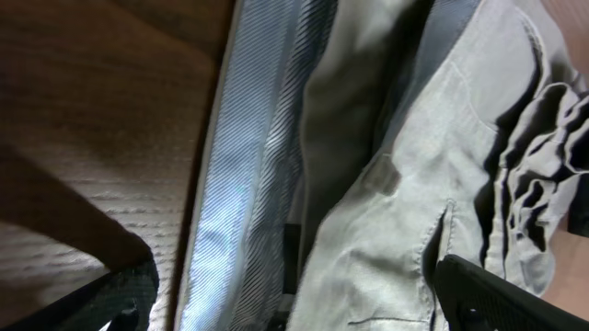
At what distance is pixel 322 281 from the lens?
100 millimetres

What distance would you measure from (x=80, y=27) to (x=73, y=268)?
64mm

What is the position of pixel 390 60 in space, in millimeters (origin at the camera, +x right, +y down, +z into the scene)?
(40, -45, 127)

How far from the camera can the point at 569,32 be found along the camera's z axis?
0.28 m

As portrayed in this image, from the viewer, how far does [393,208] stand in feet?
0.45

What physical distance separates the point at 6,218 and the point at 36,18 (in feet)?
0.15

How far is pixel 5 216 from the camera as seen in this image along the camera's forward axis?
0.07 meters

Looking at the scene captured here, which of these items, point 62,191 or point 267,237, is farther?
point 267,237

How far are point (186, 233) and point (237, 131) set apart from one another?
0.125ft

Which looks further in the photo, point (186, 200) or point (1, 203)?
point (186, 200)

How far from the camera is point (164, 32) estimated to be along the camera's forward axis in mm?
81

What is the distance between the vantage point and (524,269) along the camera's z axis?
24.2 centimetres

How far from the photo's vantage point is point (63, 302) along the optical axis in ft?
0.20

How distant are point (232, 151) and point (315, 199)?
40 mm

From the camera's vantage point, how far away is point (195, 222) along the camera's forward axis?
0.10 meters

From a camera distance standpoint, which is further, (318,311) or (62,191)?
(318,311)

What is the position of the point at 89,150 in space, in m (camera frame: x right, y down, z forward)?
(-0.054, -0.004, 0.078)

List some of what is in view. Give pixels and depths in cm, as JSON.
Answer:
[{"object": "waistband", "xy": [244, 185], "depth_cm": 10.4}]
